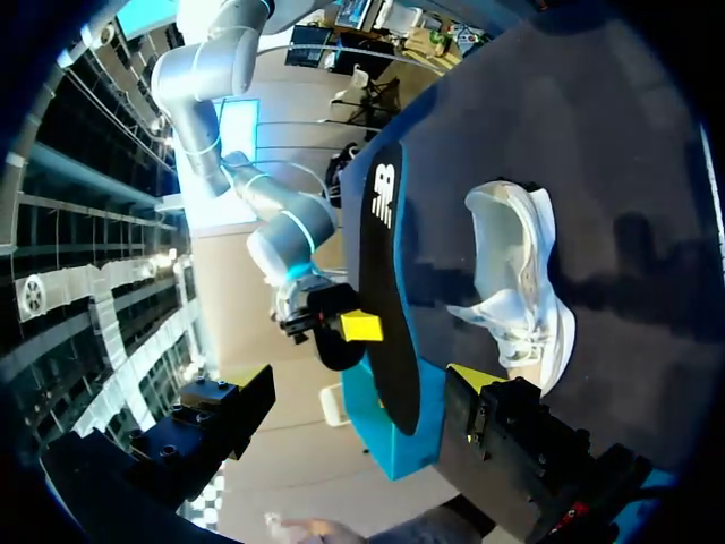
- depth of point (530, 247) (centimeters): 19.7
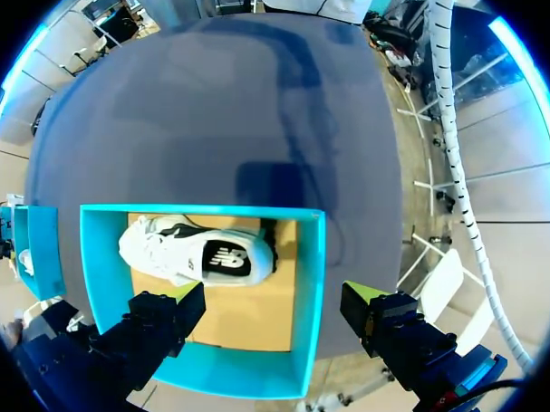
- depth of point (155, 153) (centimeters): 34.1
